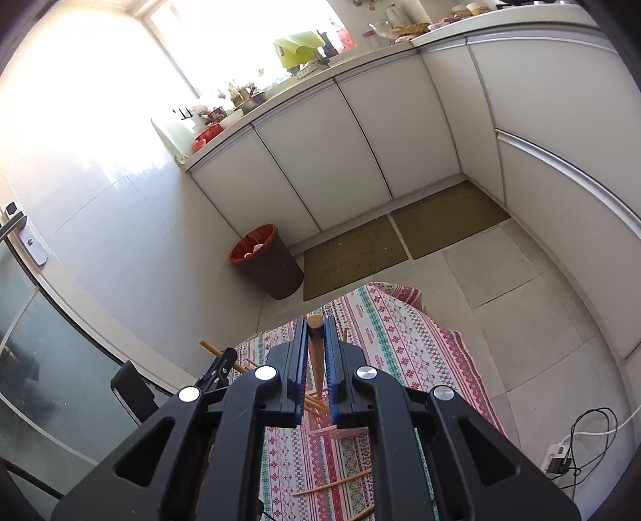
Query: Depth-wise, how much farther is the surface at (x=119, y=199) than the surface at (x=315, y=474), in metres? Just the number.
Result: 0.299
Query: Depth-wise, how much farther is the surface at (x=193, y=203) than the surface at (x=487, y=397), in metres? Just the number.
Result: 0.718
Query: Depth-wise, how much farther is the surface at (x=200, y=233) than the surface at (x=377, y=359), in metres? Just the number.
Result: 0.548
Query: Give me the range from the camera to the surface at (x=289, y=188). Use metres. Just the number.
Result: 1.131
